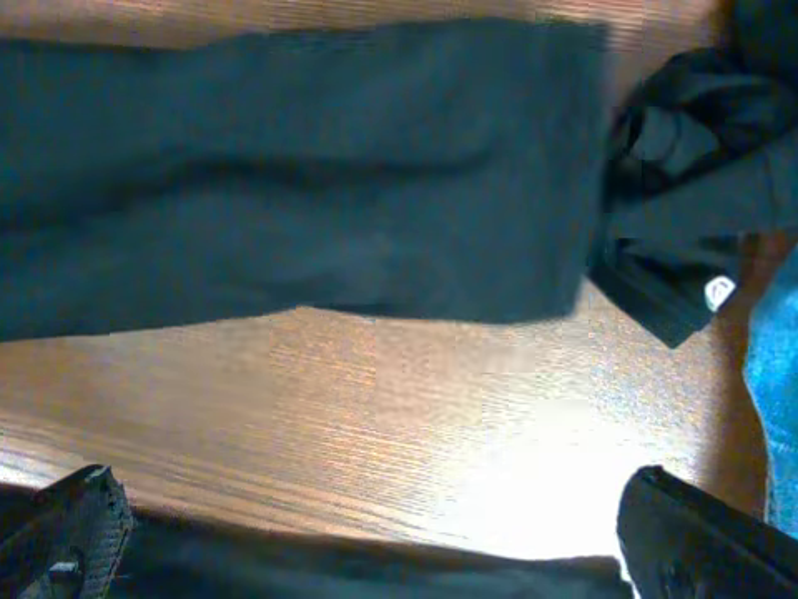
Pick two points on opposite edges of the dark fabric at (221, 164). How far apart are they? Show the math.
True span ~ 13.5 cm
Endpoints: (217, 44), (228, 317)
Span in pixels = sqrt((228 - 217)**2 + (317 - 44)**2) = 273 px
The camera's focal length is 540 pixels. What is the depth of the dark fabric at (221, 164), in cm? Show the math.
Depth = focal length * true span / span in pixels = 540 * 13.5 / 273 = 26.7 cm
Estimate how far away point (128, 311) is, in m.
0.289
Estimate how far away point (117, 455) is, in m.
0.315
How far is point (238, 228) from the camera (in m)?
0.263
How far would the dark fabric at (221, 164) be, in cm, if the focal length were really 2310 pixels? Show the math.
Depth = focal length * true span / span in pixels = 2310 * 13.5 / 273 = 114.2 cm
